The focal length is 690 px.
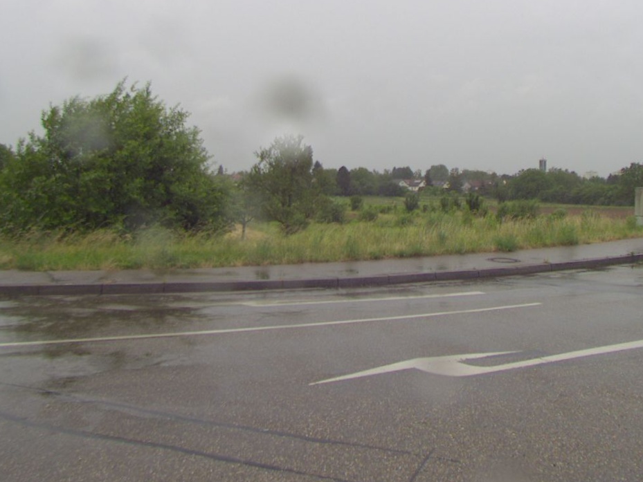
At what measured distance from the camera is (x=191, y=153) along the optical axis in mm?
22245

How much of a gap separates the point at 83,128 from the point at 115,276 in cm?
1118

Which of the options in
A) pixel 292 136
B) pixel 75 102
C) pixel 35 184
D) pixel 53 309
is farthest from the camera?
pixel 292 136

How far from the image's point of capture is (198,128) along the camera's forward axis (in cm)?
2301

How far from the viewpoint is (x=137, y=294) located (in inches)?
441

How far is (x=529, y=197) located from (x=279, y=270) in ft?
206

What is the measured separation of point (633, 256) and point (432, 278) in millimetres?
5980

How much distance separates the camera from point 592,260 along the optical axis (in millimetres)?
15018

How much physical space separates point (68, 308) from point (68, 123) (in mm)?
14472

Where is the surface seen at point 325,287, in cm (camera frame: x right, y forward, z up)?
(7, 1197, -77)

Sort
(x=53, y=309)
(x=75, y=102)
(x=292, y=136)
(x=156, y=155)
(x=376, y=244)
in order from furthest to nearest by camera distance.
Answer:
1. (x=292, y=136)
2. (x=75, y=102)
3. (x=156, y=155)
4. (x=376, y=244)
5. (x=53, y=309)

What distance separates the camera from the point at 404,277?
1273cm

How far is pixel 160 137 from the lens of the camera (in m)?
22.7

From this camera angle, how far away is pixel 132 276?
12161 millimetres

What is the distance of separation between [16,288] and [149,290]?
6.95 ft

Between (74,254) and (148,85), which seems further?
(148,85)

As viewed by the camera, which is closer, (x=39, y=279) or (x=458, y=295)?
(x=458, y=295)

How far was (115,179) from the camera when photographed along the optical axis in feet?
71.5

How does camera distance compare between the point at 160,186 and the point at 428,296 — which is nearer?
the point at 428,296

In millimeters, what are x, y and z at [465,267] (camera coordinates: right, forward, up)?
(2763, 13310, -481)

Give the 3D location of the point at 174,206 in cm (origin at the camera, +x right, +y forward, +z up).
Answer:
(-465, 2165, 106)

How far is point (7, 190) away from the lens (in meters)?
22.8

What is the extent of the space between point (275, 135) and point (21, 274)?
122ft
